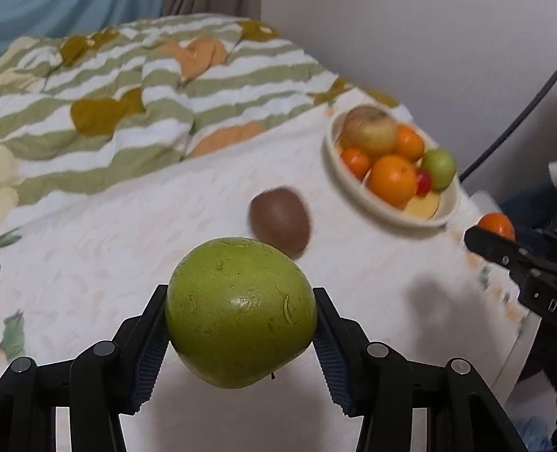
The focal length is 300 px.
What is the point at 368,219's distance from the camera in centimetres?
32.1

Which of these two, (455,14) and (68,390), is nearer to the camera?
(68,390)

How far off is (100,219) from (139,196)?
4.6cm

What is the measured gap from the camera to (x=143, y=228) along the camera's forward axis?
9.89 inches

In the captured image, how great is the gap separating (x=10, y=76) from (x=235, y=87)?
2.249 feet

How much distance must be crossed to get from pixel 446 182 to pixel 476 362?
226 mm

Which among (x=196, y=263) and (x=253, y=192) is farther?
(x=253, y=192)

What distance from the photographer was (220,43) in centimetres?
77.4

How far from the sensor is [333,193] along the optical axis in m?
0.328

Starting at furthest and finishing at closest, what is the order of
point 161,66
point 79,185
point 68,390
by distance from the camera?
point 161,66
point 79,185
point 68,390

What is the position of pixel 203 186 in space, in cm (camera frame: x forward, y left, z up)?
(29.1, 7.5, 4.0)

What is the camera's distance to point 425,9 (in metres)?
0.626

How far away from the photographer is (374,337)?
0.248 metres

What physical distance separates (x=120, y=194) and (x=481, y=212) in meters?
0.470

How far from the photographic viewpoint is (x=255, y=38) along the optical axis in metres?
0.891

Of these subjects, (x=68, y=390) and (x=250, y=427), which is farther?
(x=250, y=427)

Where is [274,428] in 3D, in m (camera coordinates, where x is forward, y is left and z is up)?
(0.189, -0.002, -0.155)

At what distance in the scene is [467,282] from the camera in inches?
12.17

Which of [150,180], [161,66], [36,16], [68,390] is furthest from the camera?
[36,16]

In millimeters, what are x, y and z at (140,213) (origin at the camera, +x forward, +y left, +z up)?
(258, 130, 12)

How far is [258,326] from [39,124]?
684mm

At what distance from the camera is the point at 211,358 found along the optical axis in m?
0.078

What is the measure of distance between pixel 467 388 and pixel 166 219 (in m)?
0.261
